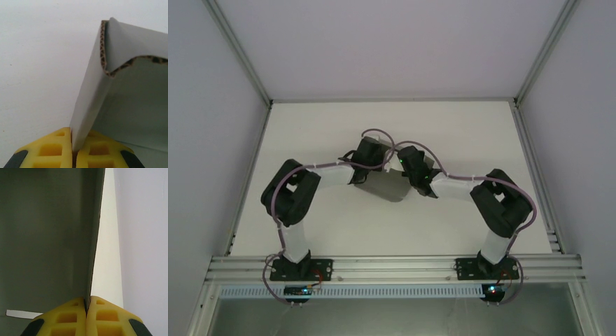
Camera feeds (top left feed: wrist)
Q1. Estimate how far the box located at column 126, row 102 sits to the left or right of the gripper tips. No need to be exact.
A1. Probably 47 millimeters right.

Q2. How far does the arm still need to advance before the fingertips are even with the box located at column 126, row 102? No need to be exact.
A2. It's 32 millimeters.

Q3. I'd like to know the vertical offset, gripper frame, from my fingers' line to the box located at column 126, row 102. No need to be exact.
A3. Move 6 millimeters up.

